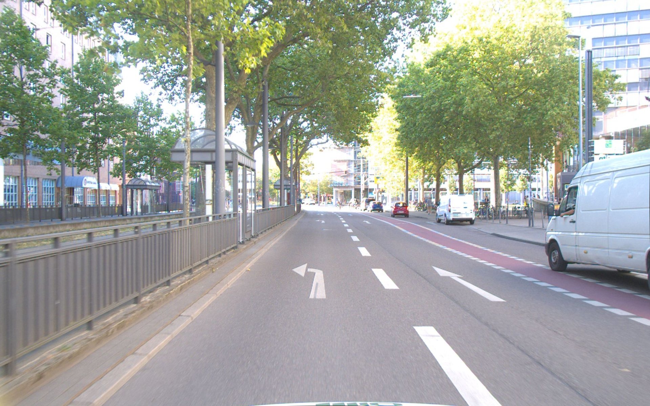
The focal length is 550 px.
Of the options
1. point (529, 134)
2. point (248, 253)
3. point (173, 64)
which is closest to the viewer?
point (173, 64)

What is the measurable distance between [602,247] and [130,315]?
30.4 feet

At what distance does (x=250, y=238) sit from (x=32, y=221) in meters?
21.0

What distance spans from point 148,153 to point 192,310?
167 feet

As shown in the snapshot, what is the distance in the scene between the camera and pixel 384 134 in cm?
7227

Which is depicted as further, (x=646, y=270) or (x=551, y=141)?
(x=551, y=141)

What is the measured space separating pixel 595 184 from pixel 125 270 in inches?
381

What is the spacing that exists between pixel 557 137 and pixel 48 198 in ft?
169

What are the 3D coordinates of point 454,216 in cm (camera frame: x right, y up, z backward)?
(846, -106, -3726)

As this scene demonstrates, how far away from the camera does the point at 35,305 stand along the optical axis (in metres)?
4.32

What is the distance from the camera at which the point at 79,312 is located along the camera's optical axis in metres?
5.13

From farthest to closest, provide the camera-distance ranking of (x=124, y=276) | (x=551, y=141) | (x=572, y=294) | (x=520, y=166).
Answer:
(x=520, y=166) → (x=551, y=141) → (x=572, y=294) → (x=124, y=276)

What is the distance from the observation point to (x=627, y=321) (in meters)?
7.48

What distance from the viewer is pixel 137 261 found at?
6.73m

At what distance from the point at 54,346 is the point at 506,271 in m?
10.7

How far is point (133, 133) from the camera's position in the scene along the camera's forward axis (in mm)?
51909

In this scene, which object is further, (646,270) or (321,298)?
(646,270)

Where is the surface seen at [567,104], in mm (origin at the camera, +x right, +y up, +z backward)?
(17800, 6851, -41032)

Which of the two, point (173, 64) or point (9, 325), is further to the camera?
point (173, 64)

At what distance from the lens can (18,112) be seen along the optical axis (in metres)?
29.3

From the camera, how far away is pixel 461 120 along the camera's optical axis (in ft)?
166

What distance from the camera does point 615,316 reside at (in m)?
7.79

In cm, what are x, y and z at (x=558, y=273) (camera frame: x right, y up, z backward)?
(526, -163, -1263)
